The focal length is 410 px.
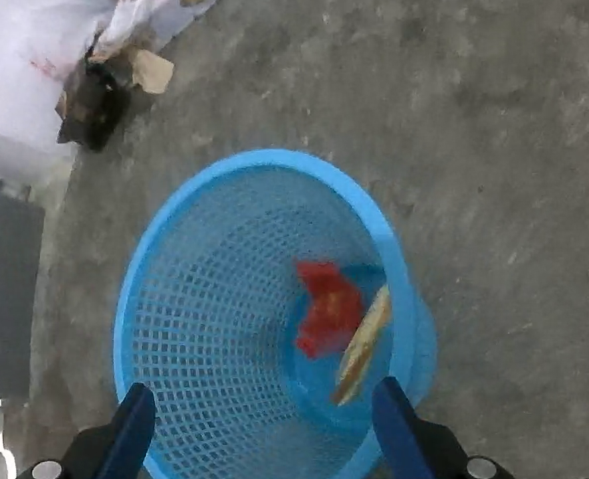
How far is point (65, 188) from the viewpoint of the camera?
97.6cm

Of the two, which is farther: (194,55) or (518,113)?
(194,55)

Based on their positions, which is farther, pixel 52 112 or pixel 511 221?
pixel 52 112

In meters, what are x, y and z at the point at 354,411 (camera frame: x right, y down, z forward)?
(0.058, 0.158, 0.360)

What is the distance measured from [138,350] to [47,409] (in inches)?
28.41

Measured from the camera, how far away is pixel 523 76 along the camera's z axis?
399 mm

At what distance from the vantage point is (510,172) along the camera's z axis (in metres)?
0.39

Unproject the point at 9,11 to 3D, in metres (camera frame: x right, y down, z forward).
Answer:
(-0.787, -0.695, 0.844)

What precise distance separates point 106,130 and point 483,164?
81.2cm

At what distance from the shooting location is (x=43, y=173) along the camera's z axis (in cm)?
103.3

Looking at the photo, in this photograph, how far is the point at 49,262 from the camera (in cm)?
93.0

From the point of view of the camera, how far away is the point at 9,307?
2.864 feet

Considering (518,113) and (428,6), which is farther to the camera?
(428,6)

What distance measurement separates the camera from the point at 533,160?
0.38 metres

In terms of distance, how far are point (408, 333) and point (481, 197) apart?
10.83 inches

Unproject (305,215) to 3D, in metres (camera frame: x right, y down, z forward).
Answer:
(0.010, -0.021, 0.348)

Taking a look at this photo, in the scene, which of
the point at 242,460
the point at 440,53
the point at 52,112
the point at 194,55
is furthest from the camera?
the point at 52,112

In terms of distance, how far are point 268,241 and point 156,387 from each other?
0.16m

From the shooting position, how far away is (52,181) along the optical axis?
3.464 ft

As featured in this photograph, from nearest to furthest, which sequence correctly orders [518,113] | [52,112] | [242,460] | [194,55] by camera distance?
[242,460] < [518,113] < [194,55] < [52,112]

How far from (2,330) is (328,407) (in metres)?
0.91

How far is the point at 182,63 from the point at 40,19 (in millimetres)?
509

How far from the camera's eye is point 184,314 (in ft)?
1.12
